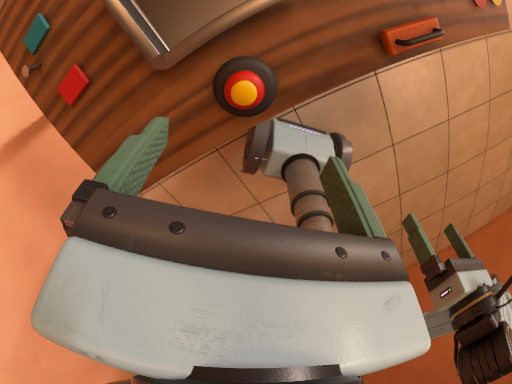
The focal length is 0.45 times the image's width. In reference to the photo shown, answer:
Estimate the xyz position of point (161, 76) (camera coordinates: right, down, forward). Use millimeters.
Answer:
(-179, -218, 368)

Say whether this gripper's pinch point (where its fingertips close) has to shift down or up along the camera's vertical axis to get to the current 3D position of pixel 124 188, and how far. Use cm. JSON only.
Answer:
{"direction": "down", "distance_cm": 2.8}

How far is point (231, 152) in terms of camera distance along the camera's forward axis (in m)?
1.454

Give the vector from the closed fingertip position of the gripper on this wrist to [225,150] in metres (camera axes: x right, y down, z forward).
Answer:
(-0.192, -0.238, 1.294)

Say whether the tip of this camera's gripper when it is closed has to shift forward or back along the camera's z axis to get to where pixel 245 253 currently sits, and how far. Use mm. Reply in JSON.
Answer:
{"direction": "back", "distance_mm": 91}

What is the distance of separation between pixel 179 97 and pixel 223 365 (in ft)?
1.465

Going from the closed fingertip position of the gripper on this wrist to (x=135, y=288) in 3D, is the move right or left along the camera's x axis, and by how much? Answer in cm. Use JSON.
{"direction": "left", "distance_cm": 2.2}

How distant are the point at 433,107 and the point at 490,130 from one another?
885mm

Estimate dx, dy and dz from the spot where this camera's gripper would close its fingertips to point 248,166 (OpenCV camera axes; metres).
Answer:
(-0.032, -0.095, 0.960)

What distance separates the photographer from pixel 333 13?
29.4cm

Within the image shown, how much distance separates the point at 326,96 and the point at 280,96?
0.957 meters

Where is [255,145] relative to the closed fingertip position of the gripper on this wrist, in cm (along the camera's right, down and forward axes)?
(0.2, -18.5, 88.6)

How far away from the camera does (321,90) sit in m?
0.393

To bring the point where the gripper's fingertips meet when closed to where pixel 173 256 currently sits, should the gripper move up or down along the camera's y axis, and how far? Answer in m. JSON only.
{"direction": "down", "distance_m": 0.045}

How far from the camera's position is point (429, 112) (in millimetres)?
1213

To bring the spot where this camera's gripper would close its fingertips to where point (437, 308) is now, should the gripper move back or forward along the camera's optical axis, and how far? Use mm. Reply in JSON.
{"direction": "forward", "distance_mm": 30}

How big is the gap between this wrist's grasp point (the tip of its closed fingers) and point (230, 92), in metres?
0.258

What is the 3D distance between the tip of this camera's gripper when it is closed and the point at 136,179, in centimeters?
7.7

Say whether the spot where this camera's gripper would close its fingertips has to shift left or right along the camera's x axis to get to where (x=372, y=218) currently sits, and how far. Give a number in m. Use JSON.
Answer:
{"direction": "right", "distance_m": 0.065}

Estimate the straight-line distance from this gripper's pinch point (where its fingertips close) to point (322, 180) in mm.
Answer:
57
